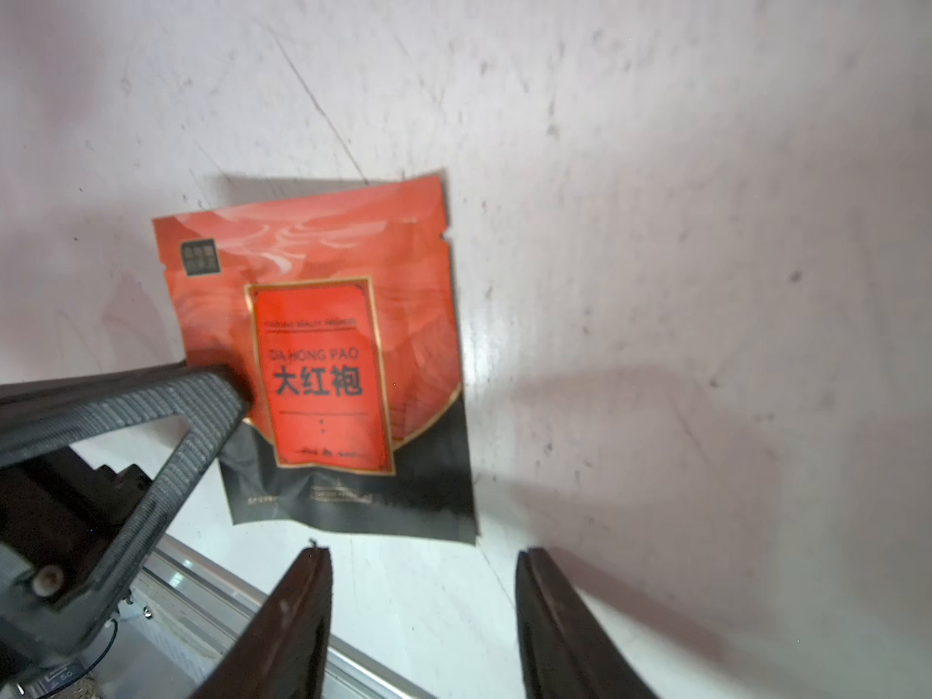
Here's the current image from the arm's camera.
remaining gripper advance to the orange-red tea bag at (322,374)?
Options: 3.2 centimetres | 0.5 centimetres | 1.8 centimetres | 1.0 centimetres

3.2 centimetres

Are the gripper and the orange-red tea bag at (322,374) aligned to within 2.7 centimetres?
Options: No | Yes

No

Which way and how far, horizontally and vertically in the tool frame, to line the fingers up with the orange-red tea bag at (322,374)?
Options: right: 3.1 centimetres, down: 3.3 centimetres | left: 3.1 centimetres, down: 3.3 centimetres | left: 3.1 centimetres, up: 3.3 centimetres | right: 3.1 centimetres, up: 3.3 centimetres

left: 3.1 centimetres, up: 3.3 centimetres

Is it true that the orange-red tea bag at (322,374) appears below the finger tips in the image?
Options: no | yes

no

